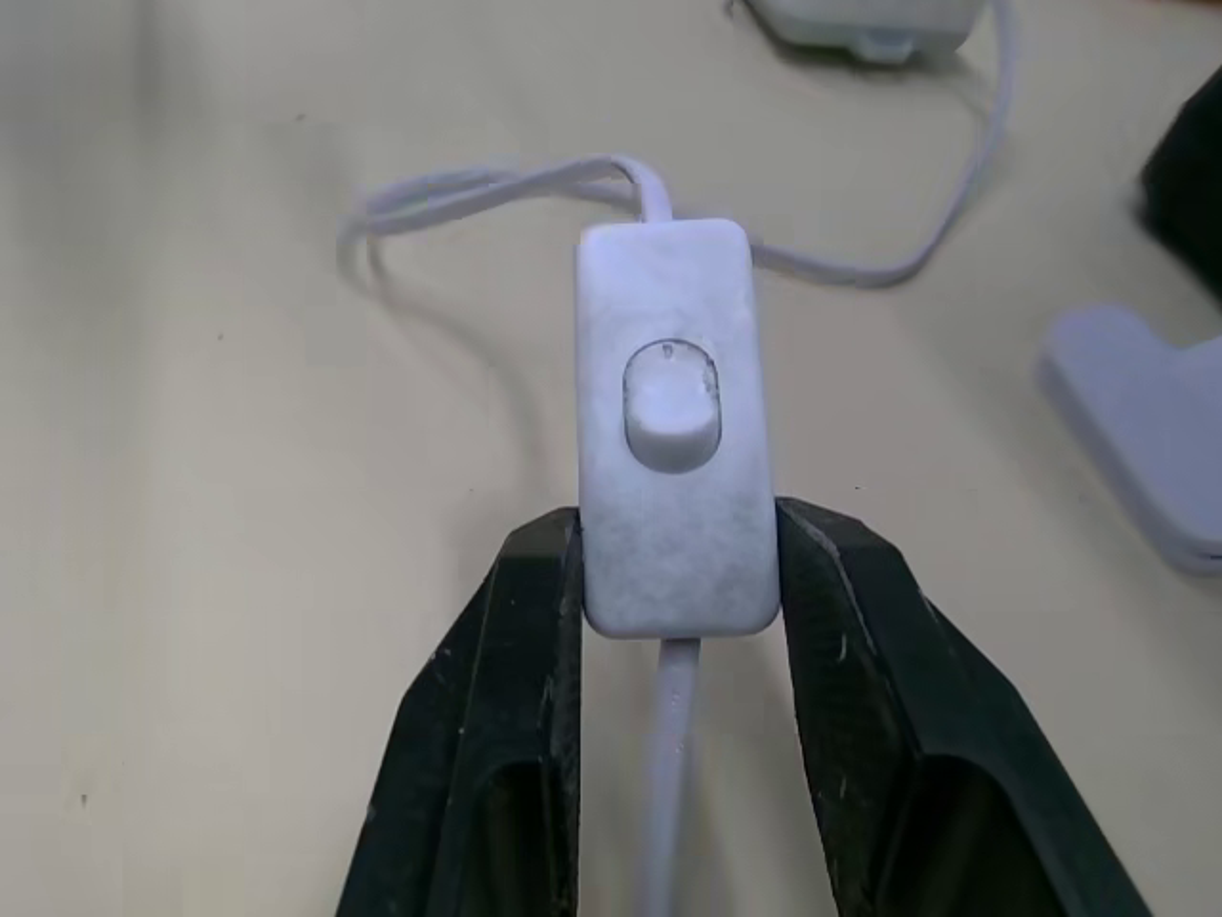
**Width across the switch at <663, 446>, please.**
1.2 cm

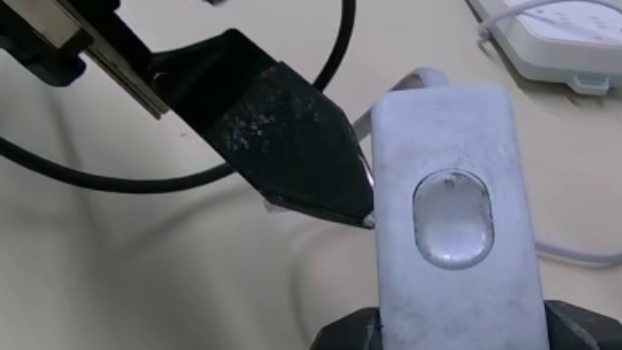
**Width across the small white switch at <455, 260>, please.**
1.2 cm

